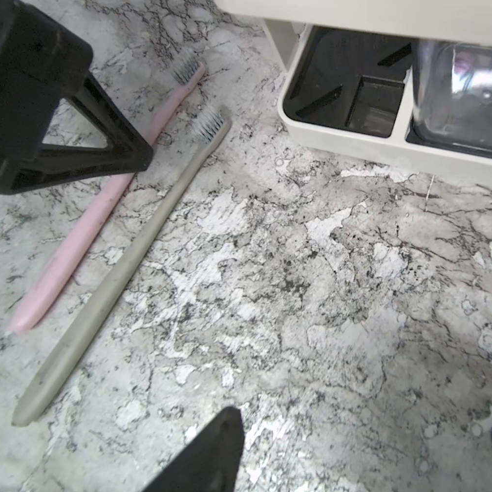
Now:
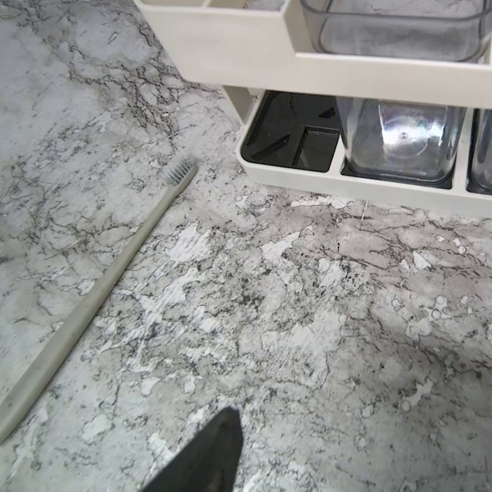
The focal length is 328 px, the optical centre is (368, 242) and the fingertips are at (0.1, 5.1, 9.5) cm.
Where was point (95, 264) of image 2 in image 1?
[122, 230]
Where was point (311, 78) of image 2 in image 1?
[397, 9]
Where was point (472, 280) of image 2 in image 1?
out of view
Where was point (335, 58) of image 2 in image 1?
out of view
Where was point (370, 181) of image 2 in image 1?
[442, 151]
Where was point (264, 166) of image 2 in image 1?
[310, 126]
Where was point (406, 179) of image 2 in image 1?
[488, 152]
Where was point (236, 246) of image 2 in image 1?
[277, 221]
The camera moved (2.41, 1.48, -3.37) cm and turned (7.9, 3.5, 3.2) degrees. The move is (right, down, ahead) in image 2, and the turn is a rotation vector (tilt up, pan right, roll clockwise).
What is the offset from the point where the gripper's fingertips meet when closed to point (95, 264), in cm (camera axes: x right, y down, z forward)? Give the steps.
In image 1: (122, 230)
Lens distortion: small, but non-square pixels can throw off triangulation
Estimated depth: about 22.2 cm
Right of the camera = (x - centre x) * depth / focal length = (95 - 368) * 22.2 / 328 = -18.5 cm
Down from the camera = (y - centre y) * depth / focal length = (264 - 242) * 22.2 / 328 = 1.5 cm
Offset = (right, down, depth) - fingertips = (-18.5, 1.5, 22.2) - (0.1, 5.1, 9.5) = (-18.6, -3.6, 12.7) cm
Between the fingers? no
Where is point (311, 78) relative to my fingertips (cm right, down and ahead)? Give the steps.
In image 1: (397, 9)
Lens distortion: small
Without the rotation = (397, 9) rotated by (-7.9, -3.5, -3.2) degrees = (365, 71)
Disparity in x = 365 - 311 = 54 px
Pixels from centre = 365 - 368 = -3 px
Depth = (focal length * move right - pixels from centre * move ahead) / disparity = (328 * 2.41 - (-3) * (-3.37)) / 54 = (790.48 - 10.11) / 54 = 780.37 / 54 = 14.5 cm
Right of the camera: about -2.5 cm
Down from the camera: about -6.7 cm
Offset = (right, down, depth) - fingertips = (-2.5, -6.7, 14.5) - (0.1, 5.1, 9.5) = (-2.6, -11.8, 5.0) cm
Between the fingers? no
